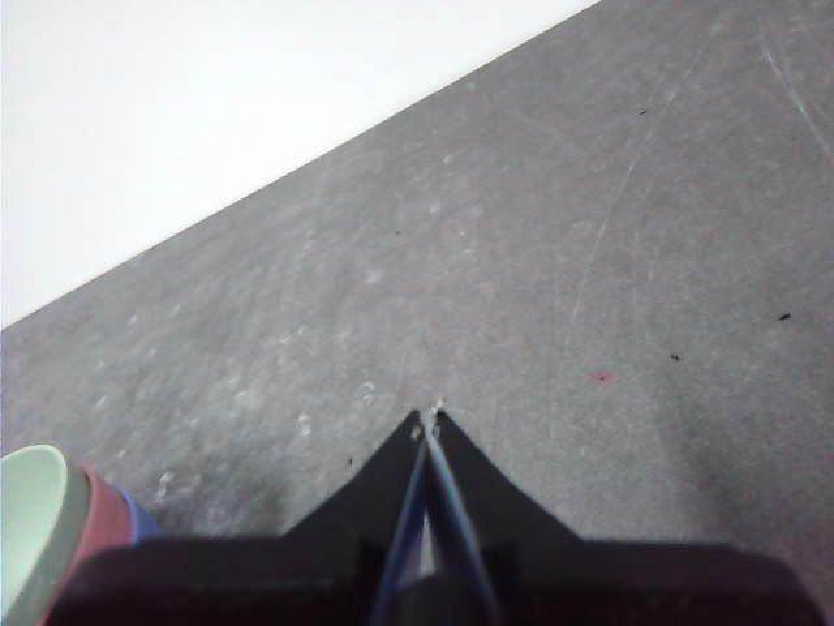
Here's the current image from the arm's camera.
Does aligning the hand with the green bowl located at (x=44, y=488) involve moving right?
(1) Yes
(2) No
(2) No
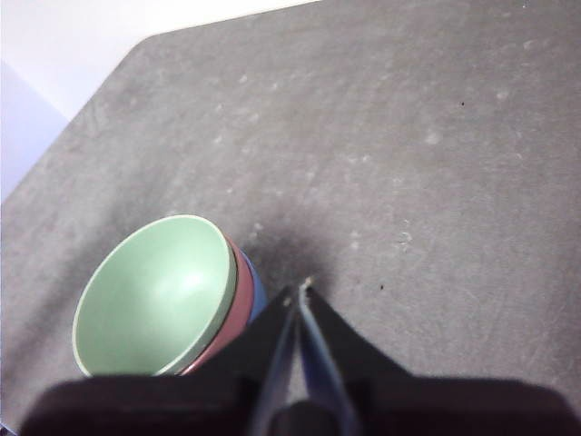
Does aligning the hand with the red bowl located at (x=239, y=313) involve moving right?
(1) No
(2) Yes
(1) No
